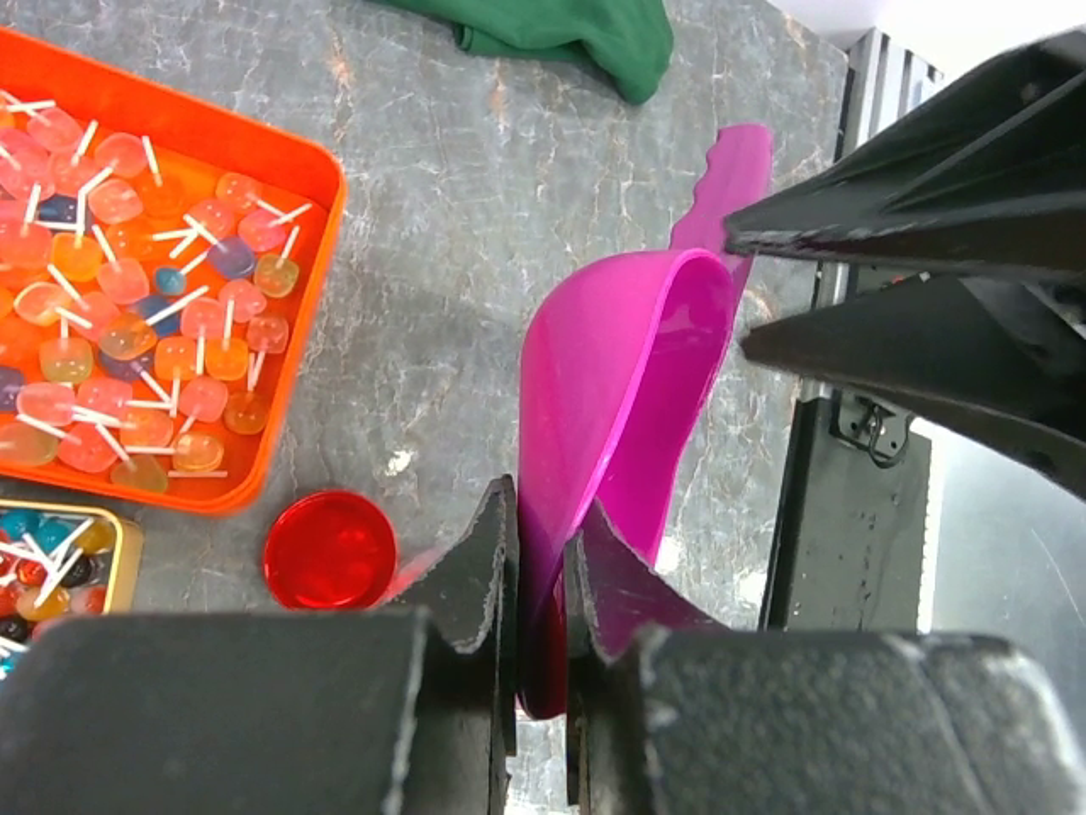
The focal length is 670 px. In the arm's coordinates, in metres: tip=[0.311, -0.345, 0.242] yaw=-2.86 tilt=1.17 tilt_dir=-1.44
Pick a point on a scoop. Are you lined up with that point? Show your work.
Scoop: pixel (632, 382)
Where the gripper would land, going straight down: (545, 493)
Gap right in the image ≈ 0.004 m
Gap up in the image ≈ 0.015 m
Image right, in the arm's axes = (cos(yaw), sin(yaw)) = (cos(-2.86), sin(-2.86)) = (-0.961, -0.278)
Image up, in the arm's axes = (-sin(yaw), cos(yaw)) = (0.278, -0.961)
Move = gap right × image right + gap up × image up = 0.004 × (-0.961, -0.278) + 0.015 × (0.278, -0.961) = (0.000, -0.016) m
Goal = tip + move = (0.311, -0.345) + (0.000, -0.016) = (0.311, -0.361) m
Distance to move = √(0.000² + (-0.016)²) = 0.016 m
Lined up (within 0.02 m)? 0.016 < 0.02, so yes
